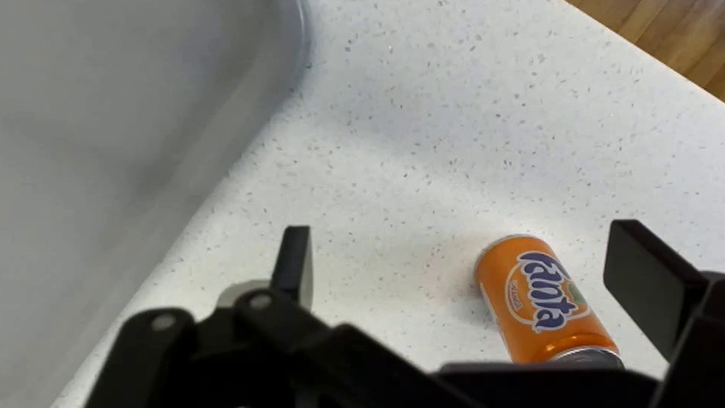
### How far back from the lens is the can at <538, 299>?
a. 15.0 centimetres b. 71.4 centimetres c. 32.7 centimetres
c. 32.7 centimetres

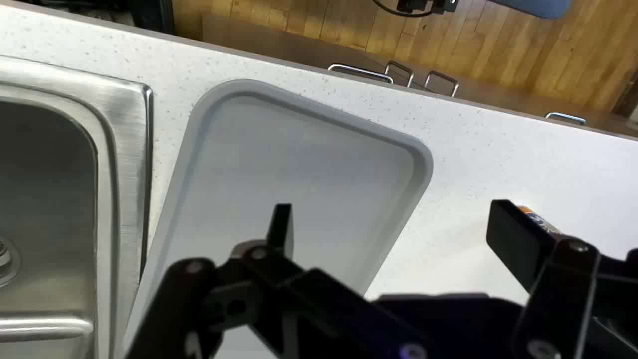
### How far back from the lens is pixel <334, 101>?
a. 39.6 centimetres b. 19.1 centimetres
a. 39.6 centimetres

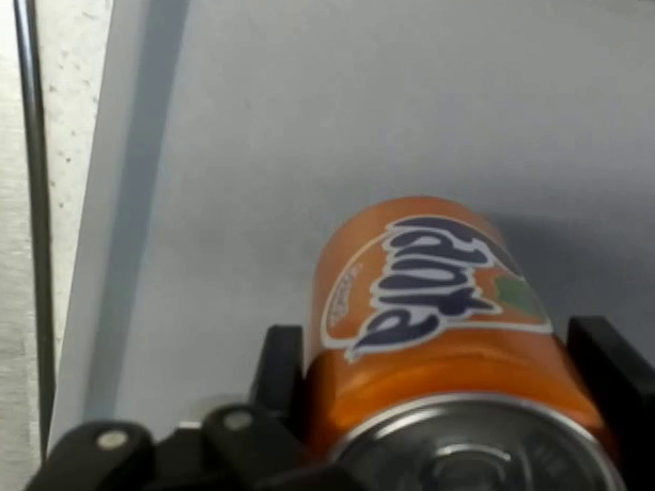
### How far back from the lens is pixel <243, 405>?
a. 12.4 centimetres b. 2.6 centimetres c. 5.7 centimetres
a. 12.4 centimetres

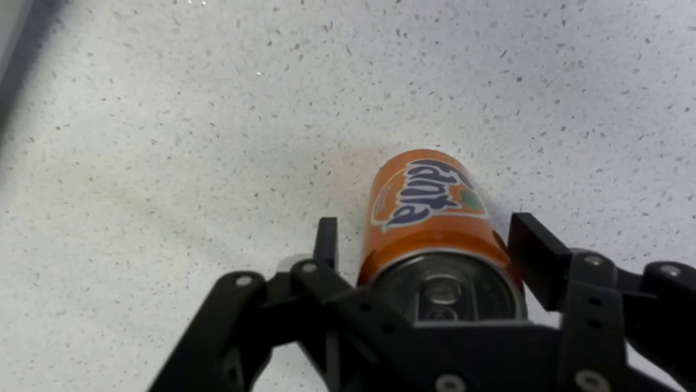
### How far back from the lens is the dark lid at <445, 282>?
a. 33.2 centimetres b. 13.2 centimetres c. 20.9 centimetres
b. 13.2 centimetres

